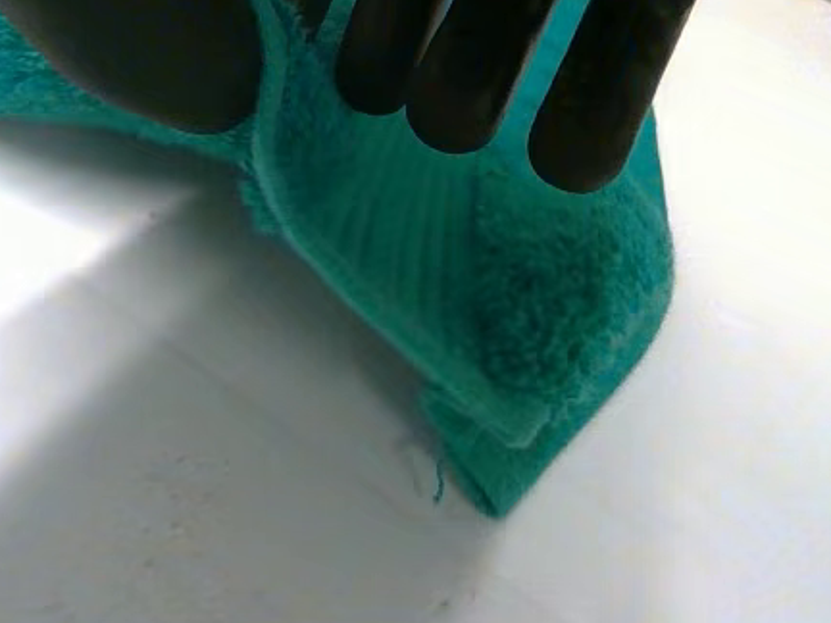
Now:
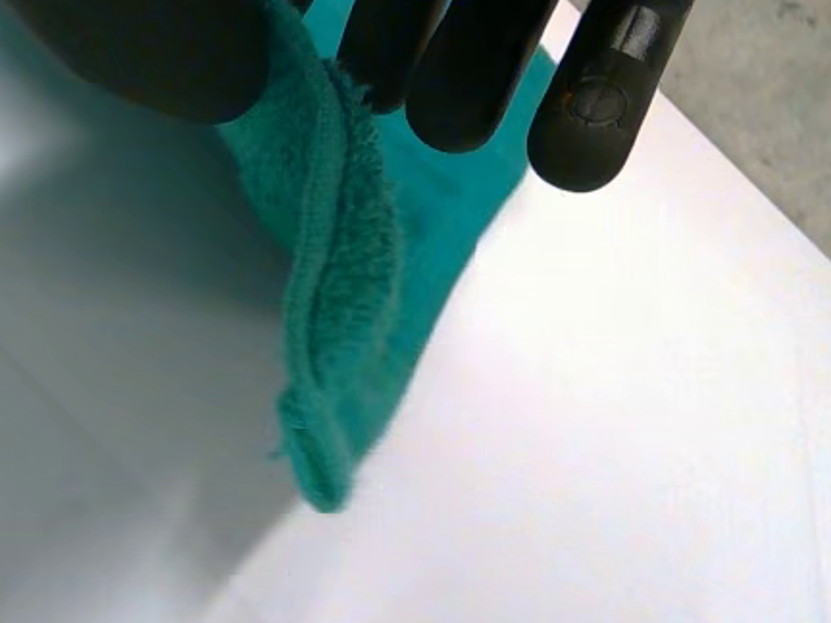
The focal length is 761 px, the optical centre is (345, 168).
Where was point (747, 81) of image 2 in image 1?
out of view
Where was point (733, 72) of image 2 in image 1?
out of view
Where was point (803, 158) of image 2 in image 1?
out of view
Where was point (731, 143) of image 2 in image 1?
out of view
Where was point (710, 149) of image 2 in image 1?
out of view
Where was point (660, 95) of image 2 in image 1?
out of view
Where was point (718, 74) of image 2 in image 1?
out of view
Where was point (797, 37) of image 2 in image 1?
out of view
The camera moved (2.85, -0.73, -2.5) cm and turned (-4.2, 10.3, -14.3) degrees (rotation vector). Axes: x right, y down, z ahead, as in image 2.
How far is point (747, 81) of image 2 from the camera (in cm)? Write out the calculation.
Match in image 1: out of view, so can't triangulate
Depth by eye ≈ 57.4 cm
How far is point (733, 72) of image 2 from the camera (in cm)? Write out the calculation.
Match in image 1: out of view, so can't triangulate
Depth by eye ≈ 57.5 cm
